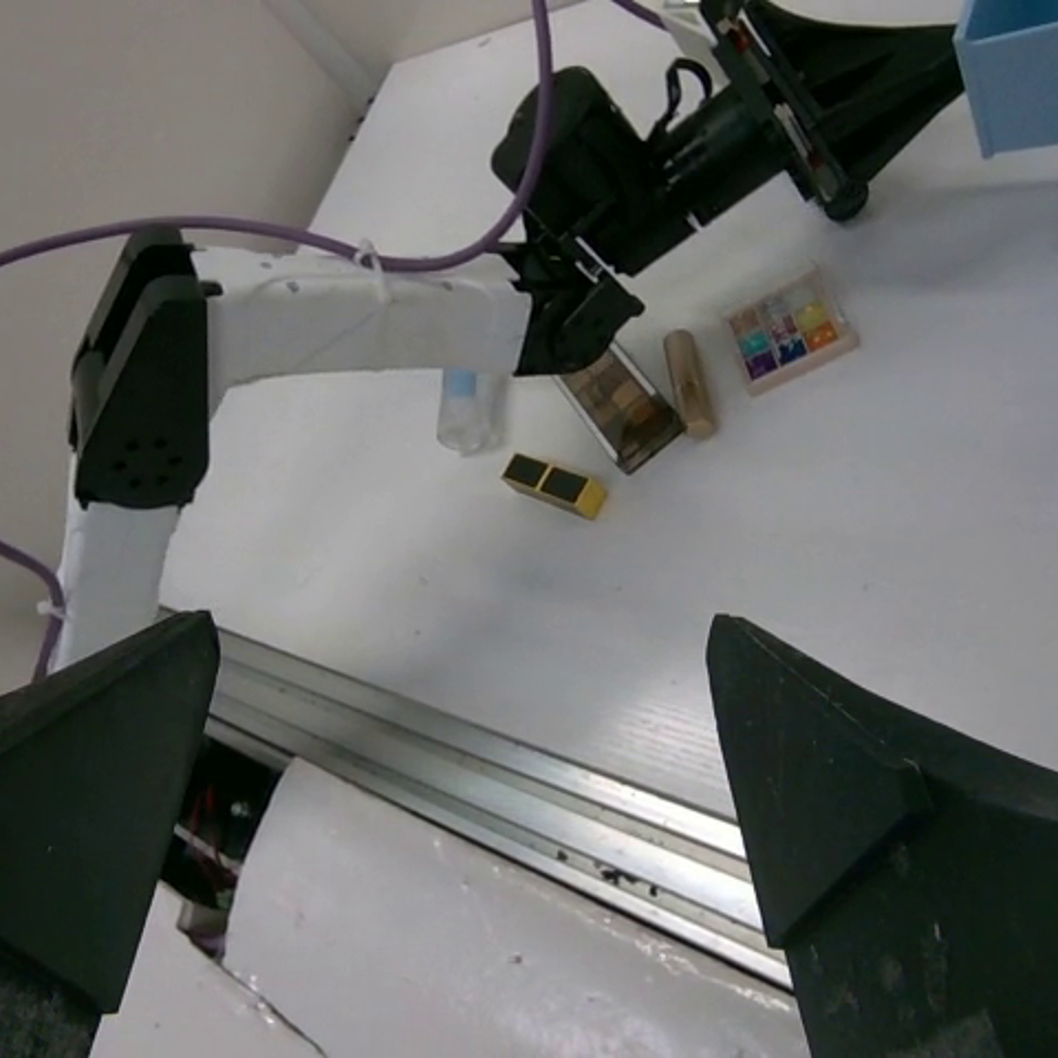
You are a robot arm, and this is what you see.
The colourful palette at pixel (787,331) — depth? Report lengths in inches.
Estimated at 21.6 inches.
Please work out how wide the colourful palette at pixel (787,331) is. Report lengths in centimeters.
Roughly 6.4 centimeters.
